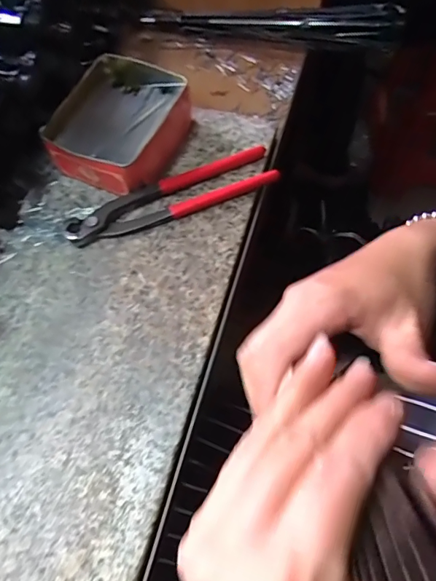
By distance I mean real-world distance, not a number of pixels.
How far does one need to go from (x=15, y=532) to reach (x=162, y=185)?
0.29 meters

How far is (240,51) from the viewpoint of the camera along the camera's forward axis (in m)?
0.53

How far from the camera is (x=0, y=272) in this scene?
1.312ft

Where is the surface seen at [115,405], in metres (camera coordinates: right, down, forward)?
(-0.077, 0.087, 0.346)

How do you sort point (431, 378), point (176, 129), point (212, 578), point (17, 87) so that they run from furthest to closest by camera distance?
point (176, 129) → point (17, 87) → point (431, 378) → point (212, 578)

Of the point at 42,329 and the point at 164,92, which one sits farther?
the point at 164,92

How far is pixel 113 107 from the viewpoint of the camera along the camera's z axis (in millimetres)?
438

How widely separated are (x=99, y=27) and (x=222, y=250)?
12.35 inches

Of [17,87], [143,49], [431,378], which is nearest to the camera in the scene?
[431,378]

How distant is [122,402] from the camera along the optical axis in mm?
346

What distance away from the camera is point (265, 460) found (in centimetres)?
14.9

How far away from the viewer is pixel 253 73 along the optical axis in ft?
1.70

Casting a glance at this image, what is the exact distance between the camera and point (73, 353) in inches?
14.36

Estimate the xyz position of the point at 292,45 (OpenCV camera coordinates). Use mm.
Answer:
(83, -274, 510)

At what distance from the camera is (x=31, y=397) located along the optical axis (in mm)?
351

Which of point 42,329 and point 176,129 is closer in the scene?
point 42,329

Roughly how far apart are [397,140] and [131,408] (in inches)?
44.03

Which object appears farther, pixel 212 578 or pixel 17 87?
pixel 17 87

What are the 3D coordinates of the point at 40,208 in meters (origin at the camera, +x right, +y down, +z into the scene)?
(-0.166, -0.077, 0.427)

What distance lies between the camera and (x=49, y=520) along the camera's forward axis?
1.030 feet

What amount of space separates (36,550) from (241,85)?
477 mm

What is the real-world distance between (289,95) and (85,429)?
395 mm

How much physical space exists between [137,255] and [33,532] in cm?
22.1
